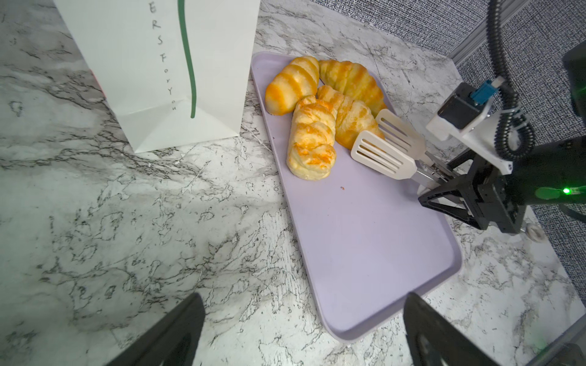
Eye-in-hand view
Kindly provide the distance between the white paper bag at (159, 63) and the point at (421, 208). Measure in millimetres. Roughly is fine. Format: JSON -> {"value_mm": 377}
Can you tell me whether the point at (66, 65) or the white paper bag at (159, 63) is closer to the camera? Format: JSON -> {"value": "white paper bag at (159, 63)"}
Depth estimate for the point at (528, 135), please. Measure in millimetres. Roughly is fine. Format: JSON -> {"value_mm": 195}
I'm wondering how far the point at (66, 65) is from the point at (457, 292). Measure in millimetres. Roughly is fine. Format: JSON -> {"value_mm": 560}
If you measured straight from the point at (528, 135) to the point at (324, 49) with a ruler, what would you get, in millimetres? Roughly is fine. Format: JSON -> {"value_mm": 344}
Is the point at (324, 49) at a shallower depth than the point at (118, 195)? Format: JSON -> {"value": false}
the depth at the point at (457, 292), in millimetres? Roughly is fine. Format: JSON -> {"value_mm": 313}
